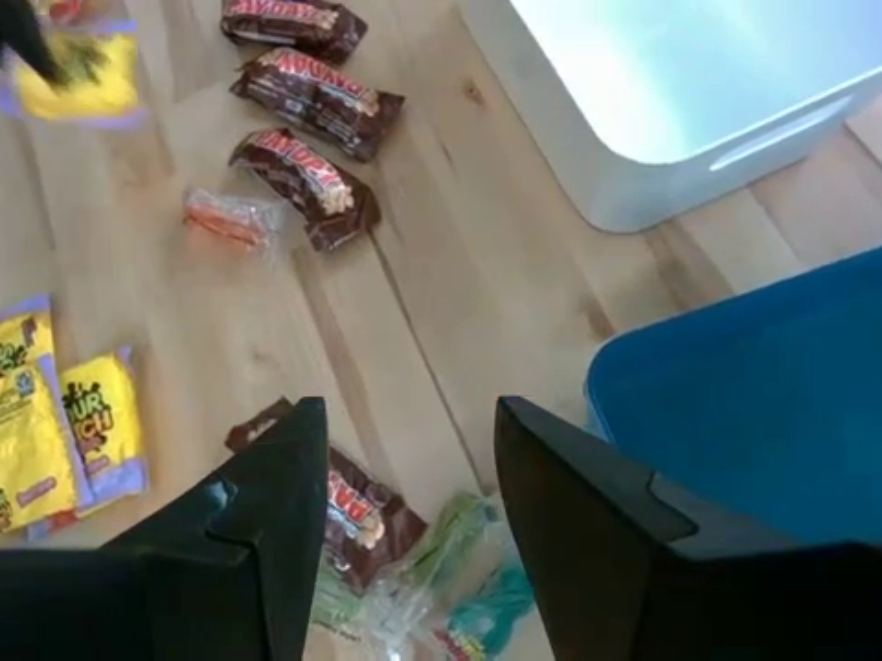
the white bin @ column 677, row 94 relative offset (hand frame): Right 144 mm, up 60 mm, forward 227 mm
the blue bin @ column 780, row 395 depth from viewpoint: 254 mm
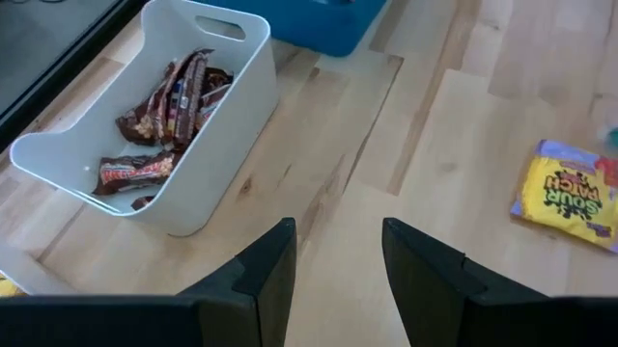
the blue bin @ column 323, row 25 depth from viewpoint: 310 mm
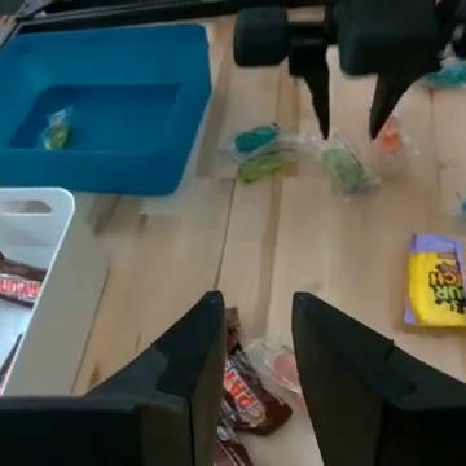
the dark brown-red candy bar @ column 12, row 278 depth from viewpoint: 350 mm
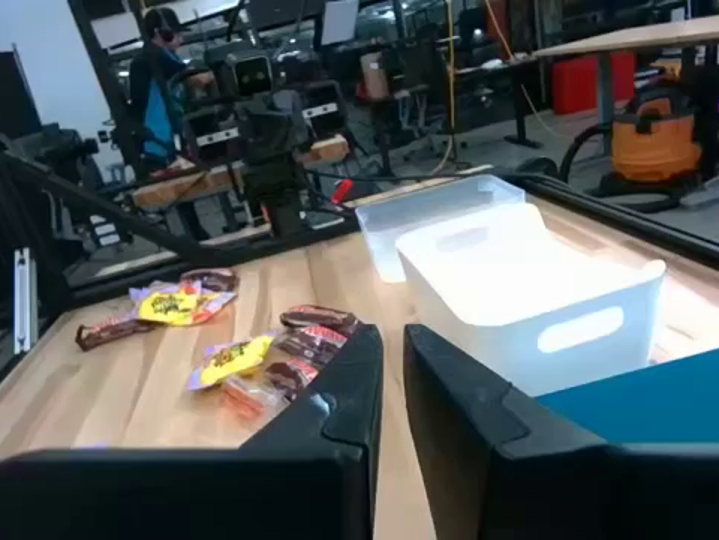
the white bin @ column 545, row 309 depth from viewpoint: 286 mm
